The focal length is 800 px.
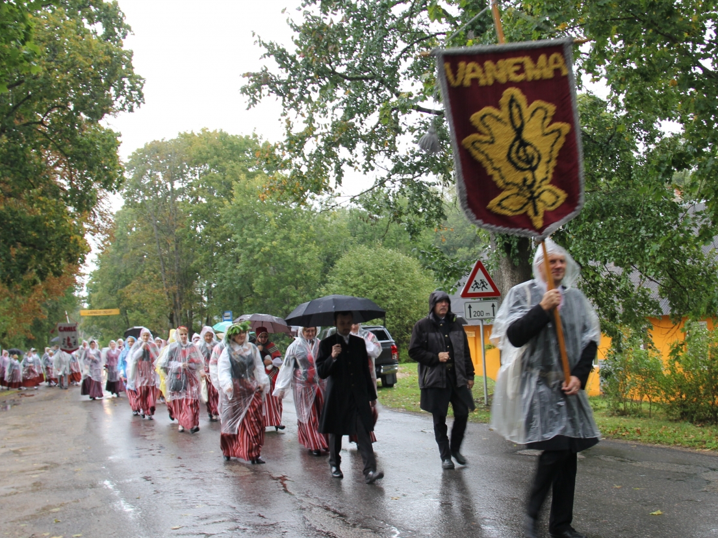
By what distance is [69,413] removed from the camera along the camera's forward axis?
21399 millimetres

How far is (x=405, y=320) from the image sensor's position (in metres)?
42.3

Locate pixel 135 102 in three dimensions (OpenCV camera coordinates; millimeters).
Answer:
(-7726, -5766, 28582)

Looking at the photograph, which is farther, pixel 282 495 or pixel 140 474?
pixel 140 474

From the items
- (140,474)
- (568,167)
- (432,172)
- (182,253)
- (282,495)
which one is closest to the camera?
(568,167)

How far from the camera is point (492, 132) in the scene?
5.69 metres

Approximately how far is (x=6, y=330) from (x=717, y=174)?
4550cm

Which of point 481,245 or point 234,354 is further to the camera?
point 481,245

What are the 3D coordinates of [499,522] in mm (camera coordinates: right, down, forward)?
(1073, 1944, 5993)

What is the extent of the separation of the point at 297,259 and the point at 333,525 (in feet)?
150

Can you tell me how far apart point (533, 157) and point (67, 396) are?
2835 cm

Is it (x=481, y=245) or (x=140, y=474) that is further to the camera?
(x=481, y=245)

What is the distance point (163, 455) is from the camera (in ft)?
37.7

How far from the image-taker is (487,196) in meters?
5.74

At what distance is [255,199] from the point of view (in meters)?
52.7

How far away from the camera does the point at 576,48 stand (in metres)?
12.2

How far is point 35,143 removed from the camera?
89.9 feet

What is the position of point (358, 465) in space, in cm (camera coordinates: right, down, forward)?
(0, 233, 939)

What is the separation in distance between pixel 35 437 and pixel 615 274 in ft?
38.1

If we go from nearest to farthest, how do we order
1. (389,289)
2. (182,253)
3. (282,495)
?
(282,495) < (389,289) < (182,253)

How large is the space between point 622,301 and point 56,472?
1078 cm

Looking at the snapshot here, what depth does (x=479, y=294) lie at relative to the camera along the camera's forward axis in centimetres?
1428

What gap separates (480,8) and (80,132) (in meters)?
17.9
